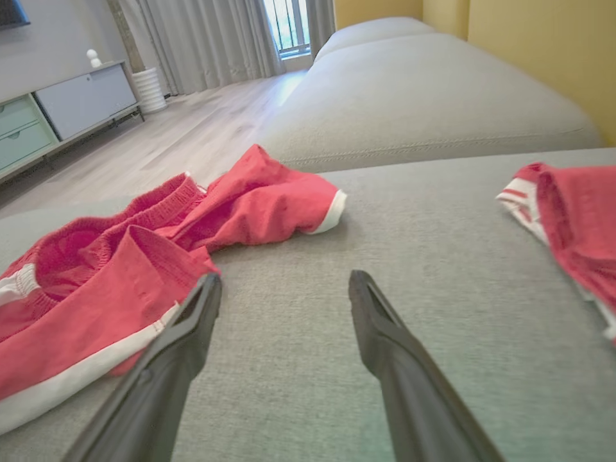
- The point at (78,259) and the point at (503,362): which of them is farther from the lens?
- the point at (78,259)
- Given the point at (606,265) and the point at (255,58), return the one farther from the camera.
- the point at (255,58)
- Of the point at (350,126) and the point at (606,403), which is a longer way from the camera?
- the point at (350,126)
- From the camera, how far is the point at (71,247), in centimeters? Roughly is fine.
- 23 cm
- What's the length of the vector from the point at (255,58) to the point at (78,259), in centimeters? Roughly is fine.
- 367 cm
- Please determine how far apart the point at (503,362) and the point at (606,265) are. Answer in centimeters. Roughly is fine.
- 7 cm
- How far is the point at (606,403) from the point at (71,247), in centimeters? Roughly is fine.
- 32 cm
